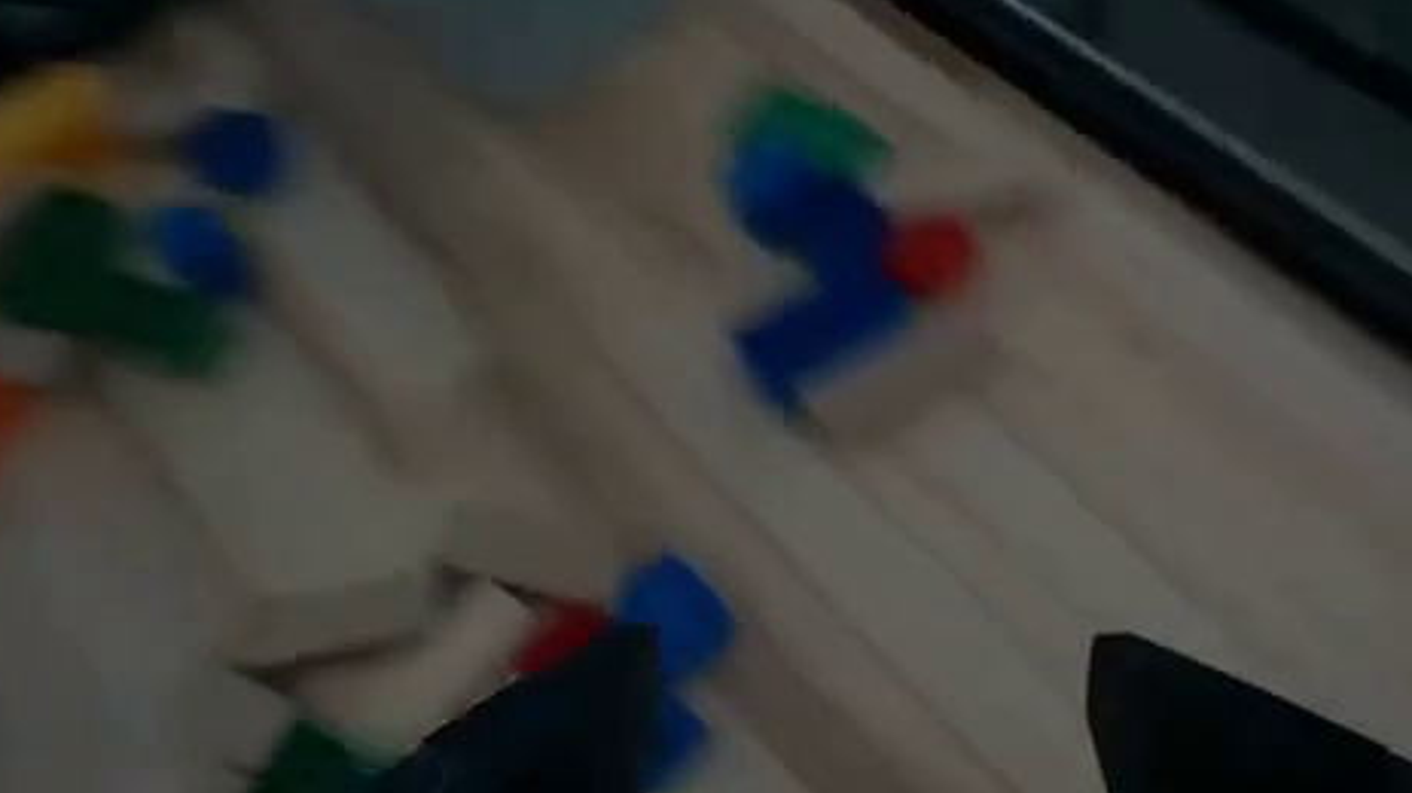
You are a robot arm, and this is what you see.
**In a frame centered on the blue block at (666, 596) with image x pointing right, is the x coordinate of the small red block at (937, 245) negative or positive?**
positive

**Would a right-to-left scan of this photo reach the blue block at (666, 596) before the small red block at (937, 245)?**
no

